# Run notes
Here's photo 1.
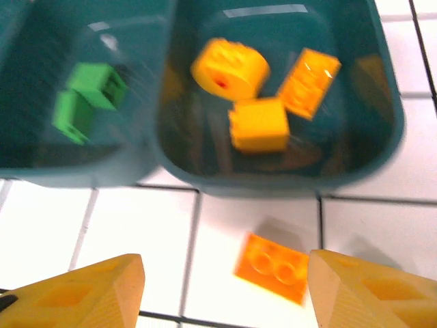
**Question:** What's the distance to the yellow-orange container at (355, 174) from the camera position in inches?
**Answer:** It's 6.0 inches away.

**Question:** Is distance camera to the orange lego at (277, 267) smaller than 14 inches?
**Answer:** yep

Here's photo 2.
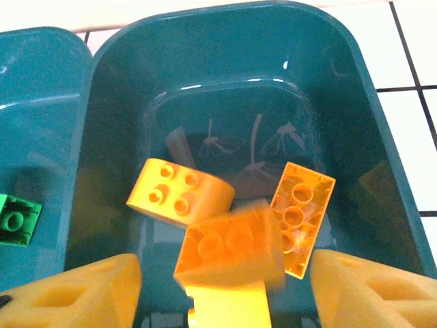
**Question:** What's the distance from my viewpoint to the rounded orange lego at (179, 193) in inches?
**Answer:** Roughly 6.1 inches from the viewpoint.

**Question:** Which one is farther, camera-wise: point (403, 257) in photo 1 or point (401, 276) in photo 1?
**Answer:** Point (403, 257) in photo 1, it's more distant.

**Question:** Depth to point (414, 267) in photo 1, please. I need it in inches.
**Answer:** It's roughly 7.3 inches from the lens.

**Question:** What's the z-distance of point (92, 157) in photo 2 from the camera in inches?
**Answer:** Around 6.1 inches.

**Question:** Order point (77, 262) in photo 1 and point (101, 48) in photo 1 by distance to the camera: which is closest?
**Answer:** Point (77, 262) in photo 1 is nearer the lens.

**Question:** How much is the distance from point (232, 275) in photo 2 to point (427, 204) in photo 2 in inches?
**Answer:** Just about 5.8 inches.

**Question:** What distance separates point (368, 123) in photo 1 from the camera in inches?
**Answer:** The camera is 7.7 inches from point (368, 123) in photo 1.

